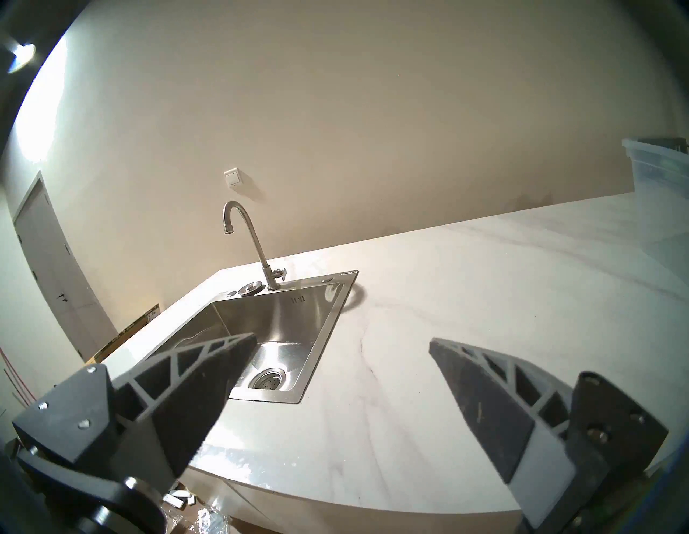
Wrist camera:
depth from camera for the point at (295, 502)
Tell me briefly.

The depth of the point at (295, 502) is 262 mm.

Please tell me the depth of the point at (500, 220) as seen from the camera. Use a full sentence.

The point at (500, 220) appears at a camera distance of 791 mm.

How far are the point at (217, 219) and the point at (326, 462) from each other? Use a full sentence.

Taking depth into account, the point at (217, 219) and the point at (326, 462) are 1361 mm apart.

Work out whether the point at (326, 462) or the point at (423, 226) is the more distant one. Use a full sentence.

When the point at (326, 462) and the point at (423, 226) are compared by camera distance, the farther is the point at (423, 226).

quick check: the point at (109, 327) or the point at (217, 219) closer to cam? Use a full sentence.

Looking at the point at (109, 327) and the point at (217, 219), what sits nearer the lens is the point at (217, 219).

Estimate how far the point at (109, 327) lies from the point at (295, 502) in the physical scene. Use a full sentence.

The distance from the point at (295, 502) to the point at (109, 327) is 2782 mm.

camera to the point at (558, 284) distance pls
Use a full sentence.

The z-distance from the camera to the point at (558, 284) is 435 mm.

